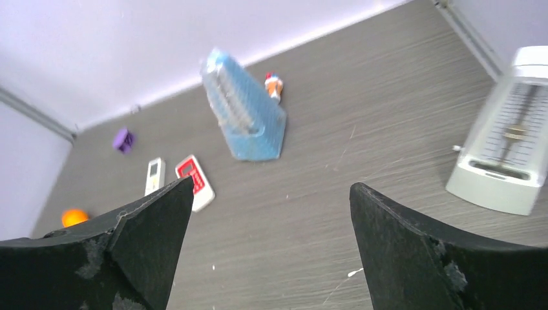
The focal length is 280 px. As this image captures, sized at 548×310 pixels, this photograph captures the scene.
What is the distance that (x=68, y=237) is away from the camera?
71 mm

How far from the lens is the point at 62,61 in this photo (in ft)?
2.469

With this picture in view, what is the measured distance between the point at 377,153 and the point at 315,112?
0.158 metres

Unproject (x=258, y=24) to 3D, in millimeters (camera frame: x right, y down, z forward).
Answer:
(-42, -326, 689)

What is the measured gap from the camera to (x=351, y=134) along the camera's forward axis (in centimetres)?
50.6

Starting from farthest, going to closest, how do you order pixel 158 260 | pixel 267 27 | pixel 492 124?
pixel 267 27, pixel 492 124, pixel 158 260

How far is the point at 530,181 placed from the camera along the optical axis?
30.4 centimetres

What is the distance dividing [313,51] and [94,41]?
558 millimetres

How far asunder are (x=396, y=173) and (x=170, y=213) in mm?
393

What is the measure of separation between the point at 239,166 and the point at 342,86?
0.269 meters

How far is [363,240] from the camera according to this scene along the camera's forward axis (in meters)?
0.127

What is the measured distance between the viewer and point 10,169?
781mm

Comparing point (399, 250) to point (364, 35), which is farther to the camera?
point (364, 35)

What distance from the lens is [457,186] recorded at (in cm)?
37.1

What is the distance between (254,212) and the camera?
49.6 cm

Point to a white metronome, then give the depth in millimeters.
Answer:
[505,143], 294 millimeters

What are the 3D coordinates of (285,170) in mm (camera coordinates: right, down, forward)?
(18, 26, 520)

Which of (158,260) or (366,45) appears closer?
(158,260)

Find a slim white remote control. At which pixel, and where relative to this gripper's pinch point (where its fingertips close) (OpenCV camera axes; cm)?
(154, 175), offset (-27.4, 2.8, 48.7)
